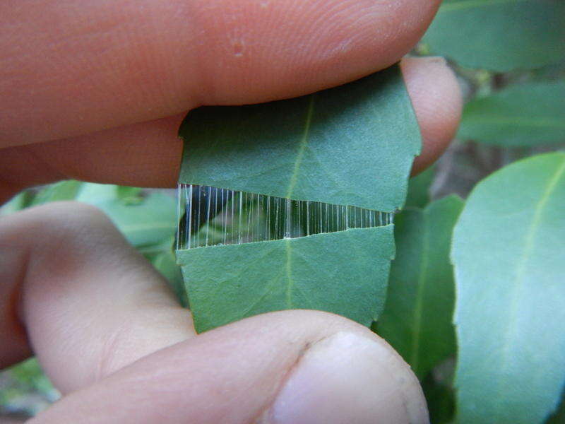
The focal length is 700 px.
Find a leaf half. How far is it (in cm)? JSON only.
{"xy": [310, 144], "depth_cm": 9.6}
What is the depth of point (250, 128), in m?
0.098
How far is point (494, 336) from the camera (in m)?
0.097
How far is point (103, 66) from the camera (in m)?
0.096
